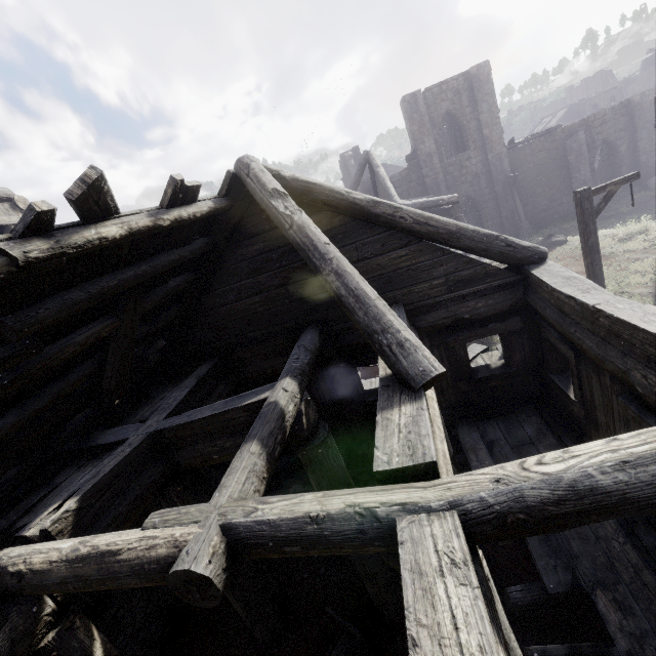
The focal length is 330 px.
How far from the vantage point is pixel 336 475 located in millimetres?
4734

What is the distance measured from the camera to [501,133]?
23359 mm

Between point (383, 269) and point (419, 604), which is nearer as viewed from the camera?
point (419, 604)

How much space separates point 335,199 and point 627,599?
6.45m

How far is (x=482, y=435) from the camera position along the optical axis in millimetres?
6742

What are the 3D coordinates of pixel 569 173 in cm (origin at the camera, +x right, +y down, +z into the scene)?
(1782, -1139, 2422)

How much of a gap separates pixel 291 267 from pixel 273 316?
43.7 inches

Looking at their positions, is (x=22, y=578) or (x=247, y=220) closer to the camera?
(x=22, y=578)

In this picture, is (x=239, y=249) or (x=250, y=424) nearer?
(x=250, y=424)

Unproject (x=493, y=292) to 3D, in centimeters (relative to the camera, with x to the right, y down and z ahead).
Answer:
(303, -65, 600)

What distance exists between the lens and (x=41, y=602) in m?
3.17

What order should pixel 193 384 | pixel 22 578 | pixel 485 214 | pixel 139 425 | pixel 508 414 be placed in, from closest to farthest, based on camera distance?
pixel 22 578 < pixel 139 425 < pixel 193 384 < pixel 508 414 < pixel 485 214

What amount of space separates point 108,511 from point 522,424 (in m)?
7.08

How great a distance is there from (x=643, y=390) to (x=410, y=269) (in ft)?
11.8

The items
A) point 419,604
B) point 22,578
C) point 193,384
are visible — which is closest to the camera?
point 419,604

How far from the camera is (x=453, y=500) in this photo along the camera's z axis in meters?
2.09

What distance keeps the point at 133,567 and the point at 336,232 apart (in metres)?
5.22

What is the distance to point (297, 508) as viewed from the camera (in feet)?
8.00

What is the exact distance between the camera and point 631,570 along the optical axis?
395 cm

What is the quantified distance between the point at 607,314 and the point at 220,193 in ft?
18.7

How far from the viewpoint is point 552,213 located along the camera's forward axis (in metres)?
25.2

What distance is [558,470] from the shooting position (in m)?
1.97

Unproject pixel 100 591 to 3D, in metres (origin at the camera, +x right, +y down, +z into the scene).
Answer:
(-4.19, 4.87, 6.05)
